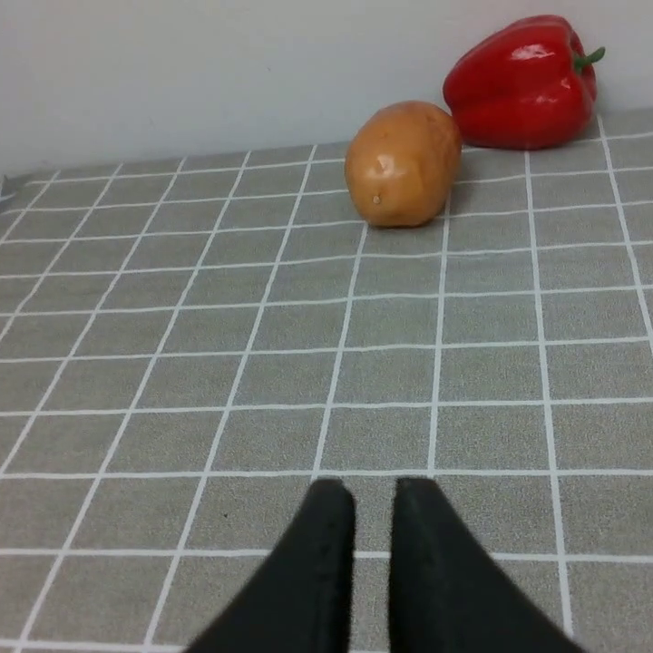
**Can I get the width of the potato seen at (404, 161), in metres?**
0.064 m.

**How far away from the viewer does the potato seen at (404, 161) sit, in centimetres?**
42.8 cm.

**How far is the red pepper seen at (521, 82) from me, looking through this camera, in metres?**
0.477 m.

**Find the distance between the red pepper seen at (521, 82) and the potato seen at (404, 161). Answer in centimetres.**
10.3 cm.

